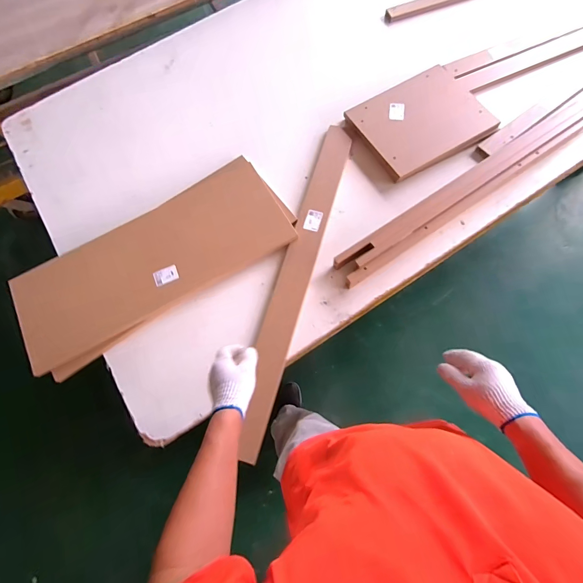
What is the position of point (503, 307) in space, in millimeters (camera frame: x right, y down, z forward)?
(999, 77, 1594)

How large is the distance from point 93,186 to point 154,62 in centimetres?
51.2

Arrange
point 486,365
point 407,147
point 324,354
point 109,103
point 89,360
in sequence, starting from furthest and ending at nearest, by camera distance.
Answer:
point 324,354, point 109,103, point 407,147, point 89,360, point 486,365

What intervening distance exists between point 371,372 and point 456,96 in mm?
1039

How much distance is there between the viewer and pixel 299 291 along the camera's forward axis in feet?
2.851

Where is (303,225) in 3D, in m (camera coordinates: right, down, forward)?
(0.033, -0.180, 0.922)

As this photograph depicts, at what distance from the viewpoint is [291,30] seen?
1.270 m

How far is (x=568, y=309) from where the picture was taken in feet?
5.350

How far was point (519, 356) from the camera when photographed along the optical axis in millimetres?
1594

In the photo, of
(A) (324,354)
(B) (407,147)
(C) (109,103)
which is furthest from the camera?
(A) (324,354)

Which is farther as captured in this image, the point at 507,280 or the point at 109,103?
the point at 507,280

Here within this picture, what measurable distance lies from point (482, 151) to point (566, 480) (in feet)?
2.857

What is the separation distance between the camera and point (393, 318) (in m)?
1.508

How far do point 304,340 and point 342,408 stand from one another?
0.750 metres

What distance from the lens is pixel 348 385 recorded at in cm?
145.5

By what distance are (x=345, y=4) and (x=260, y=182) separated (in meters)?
0.937

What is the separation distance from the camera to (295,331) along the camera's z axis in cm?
83.8

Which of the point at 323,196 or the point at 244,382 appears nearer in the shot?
the point at 244,382

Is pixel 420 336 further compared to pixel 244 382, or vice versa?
pixel 420 336

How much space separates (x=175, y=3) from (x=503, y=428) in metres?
1.645

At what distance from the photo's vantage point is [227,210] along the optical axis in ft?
3.251

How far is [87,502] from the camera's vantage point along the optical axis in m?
1.467

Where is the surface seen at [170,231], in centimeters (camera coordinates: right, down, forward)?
(-34.8, -17.1, 96.9)
